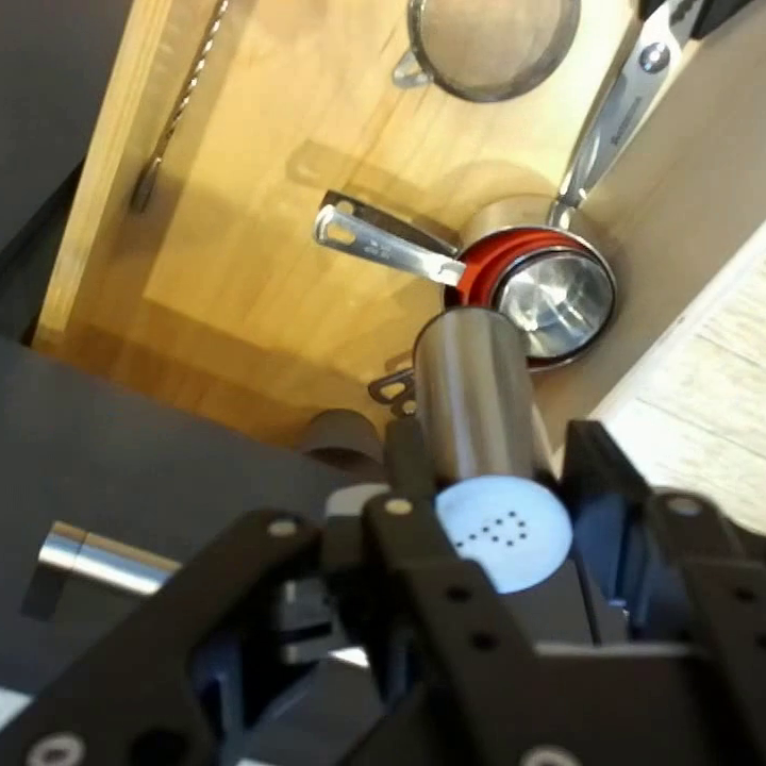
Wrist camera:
The real-world width of the metal cylinder at (475, 386) is close to 2.7 cm.
Seen from the camera, the round strainer at (502, 517) lies at a depth of 15.9 cm.
